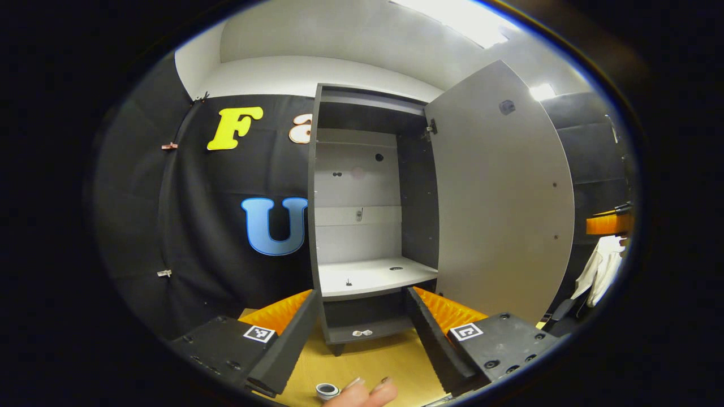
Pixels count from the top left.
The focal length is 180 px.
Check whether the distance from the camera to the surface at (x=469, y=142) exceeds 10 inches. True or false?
true

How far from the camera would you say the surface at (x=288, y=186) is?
31.7 inches

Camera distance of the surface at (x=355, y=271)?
22.1 inches

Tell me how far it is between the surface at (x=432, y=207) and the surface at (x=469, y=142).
10.2 inches

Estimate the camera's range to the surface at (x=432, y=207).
21.3 inches

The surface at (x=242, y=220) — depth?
27.7 inches

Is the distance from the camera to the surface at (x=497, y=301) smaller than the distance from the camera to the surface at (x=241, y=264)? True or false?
true

